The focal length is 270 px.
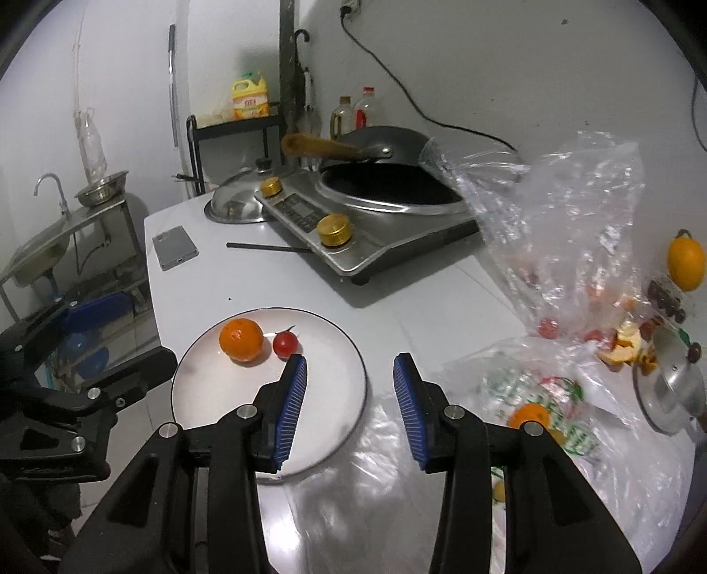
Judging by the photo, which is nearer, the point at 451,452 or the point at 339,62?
the point at 451,452

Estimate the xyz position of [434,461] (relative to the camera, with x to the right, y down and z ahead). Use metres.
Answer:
(0.024, 0.049, 0.062)

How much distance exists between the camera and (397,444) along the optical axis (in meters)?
0.193

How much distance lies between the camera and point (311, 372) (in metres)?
0.250

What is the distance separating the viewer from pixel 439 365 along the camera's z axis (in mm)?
265

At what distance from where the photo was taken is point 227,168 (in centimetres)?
106.4

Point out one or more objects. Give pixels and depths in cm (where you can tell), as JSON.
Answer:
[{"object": "small red tomato", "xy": [286, 343], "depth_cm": 25.1}, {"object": "steel lid", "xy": [234, 203], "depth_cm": 57.8}, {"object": "phone", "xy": [175, 247], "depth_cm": 43.9}, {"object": "white plate", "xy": [212, 398], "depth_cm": 21.9}, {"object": "induction cooker", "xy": [376, 221], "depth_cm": 34.6}, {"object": "crumpled clear bag", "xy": [566, 221]}]

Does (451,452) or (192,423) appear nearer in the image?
(451,452)

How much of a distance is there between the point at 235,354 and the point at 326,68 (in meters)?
1.023

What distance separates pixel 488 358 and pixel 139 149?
1.625 m

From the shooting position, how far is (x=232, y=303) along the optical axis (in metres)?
0.336

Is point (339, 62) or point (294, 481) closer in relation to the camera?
point (294, 481)

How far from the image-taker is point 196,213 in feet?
1.941

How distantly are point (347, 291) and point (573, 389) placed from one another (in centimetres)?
29.6

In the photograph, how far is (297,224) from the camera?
0.369 metres

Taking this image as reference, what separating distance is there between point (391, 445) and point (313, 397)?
0.268 ft

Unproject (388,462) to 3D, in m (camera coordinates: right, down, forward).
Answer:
(0.031, 0.137, 0.181)

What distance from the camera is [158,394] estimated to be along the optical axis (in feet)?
3.020
